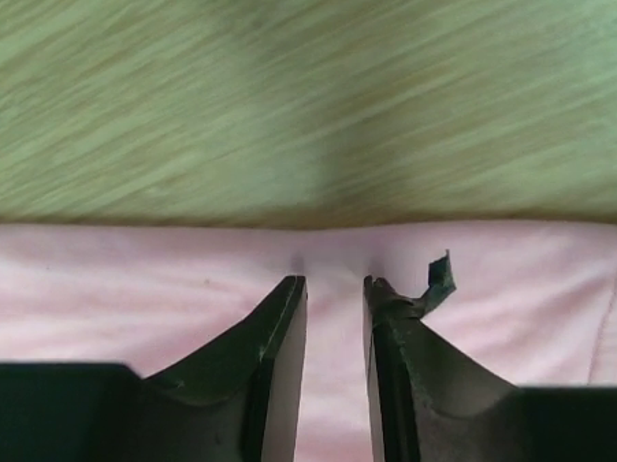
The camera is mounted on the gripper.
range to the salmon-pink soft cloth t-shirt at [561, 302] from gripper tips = 7 centimetres.
